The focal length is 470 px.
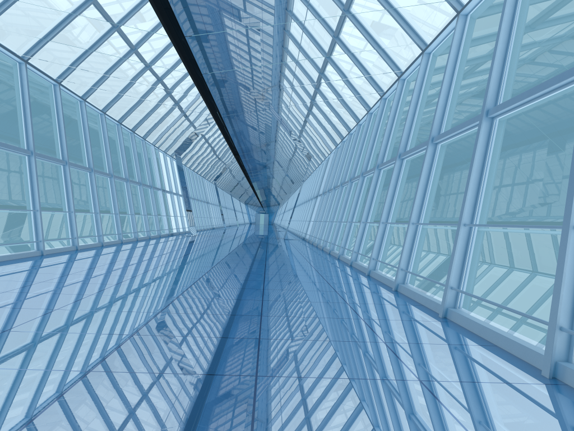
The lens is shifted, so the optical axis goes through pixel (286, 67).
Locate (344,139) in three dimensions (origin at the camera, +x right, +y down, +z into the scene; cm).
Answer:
(255, 319, 2108)

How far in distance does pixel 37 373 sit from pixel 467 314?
381 centimetres

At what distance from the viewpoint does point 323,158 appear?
1016 inches

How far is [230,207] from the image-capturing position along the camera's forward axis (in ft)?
201

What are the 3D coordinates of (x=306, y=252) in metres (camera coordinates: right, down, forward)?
(0.59, 5.68, 14.55)

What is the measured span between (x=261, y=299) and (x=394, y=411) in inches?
138

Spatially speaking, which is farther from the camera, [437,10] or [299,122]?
[299,122]

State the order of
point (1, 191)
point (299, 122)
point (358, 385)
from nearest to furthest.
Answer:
point (358, 385) → point (299, 122) → point (1, 191)

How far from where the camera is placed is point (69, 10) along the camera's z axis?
7271mm

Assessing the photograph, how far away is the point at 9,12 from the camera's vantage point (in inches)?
319

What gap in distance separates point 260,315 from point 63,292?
263 cm

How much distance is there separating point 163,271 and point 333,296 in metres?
3.43

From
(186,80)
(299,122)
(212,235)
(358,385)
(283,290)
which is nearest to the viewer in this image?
(358,385)

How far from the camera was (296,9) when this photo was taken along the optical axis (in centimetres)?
703

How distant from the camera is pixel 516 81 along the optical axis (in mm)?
37994

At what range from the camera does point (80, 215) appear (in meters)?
28.7

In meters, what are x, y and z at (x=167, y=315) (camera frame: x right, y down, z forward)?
(-1.15, 2.40, 4.59)

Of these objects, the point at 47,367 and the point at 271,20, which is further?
the point at 271,20

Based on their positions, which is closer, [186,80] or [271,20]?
[271,20]

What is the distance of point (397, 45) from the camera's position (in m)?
9.46

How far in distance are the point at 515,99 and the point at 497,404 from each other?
315 cm

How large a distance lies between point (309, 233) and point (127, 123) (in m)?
11.1

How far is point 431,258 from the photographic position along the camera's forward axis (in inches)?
915
